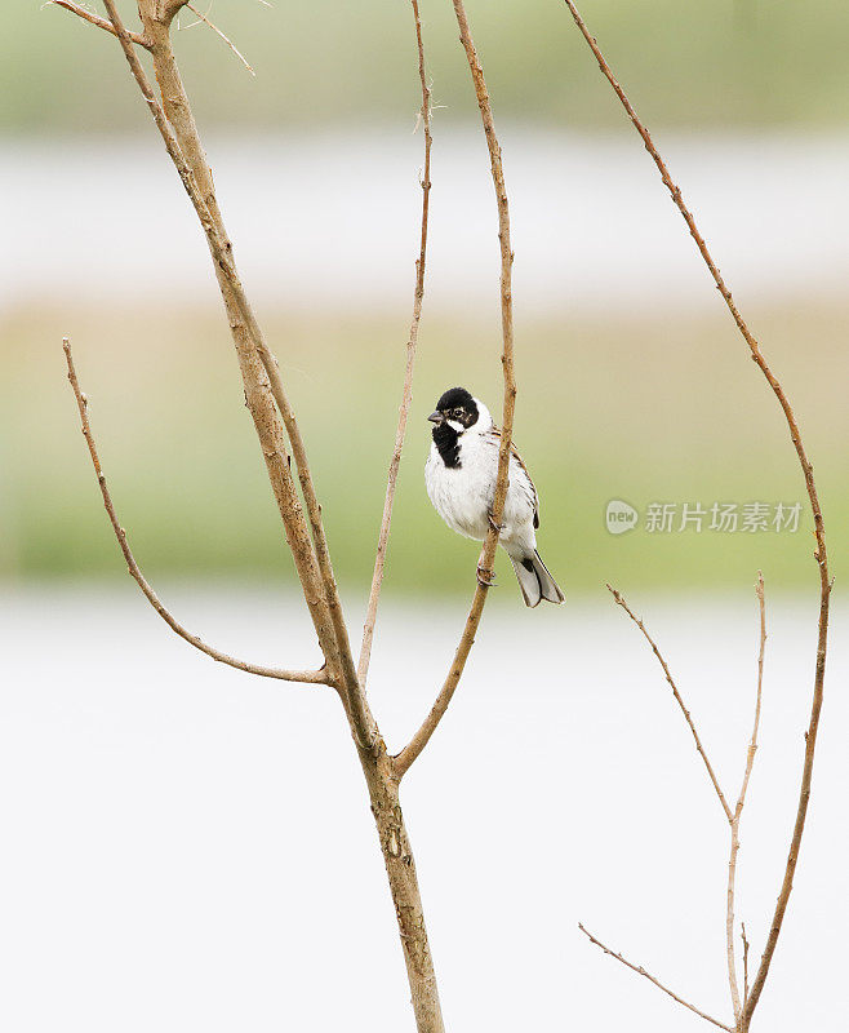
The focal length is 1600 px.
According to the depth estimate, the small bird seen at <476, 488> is 998mm from the camera.
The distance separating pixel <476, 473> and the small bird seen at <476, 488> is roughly 11mm.
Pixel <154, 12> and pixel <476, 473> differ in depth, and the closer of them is pixel <154, 12>.
